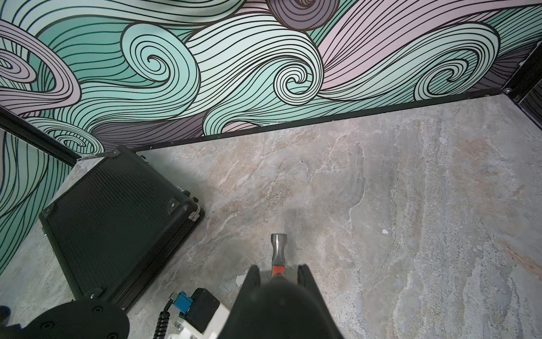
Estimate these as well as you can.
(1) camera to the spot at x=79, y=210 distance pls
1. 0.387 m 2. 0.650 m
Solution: 1
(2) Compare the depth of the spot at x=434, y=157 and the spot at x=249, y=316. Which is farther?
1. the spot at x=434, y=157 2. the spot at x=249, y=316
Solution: 1
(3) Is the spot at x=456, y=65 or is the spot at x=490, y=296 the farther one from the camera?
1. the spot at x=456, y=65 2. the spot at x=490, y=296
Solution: 1
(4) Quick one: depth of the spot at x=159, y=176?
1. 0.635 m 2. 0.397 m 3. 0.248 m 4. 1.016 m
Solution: 2
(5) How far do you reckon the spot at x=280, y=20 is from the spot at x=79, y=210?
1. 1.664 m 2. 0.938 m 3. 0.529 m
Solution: 3
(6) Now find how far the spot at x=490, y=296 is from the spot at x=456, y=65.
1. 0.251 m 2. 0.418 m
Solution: 2
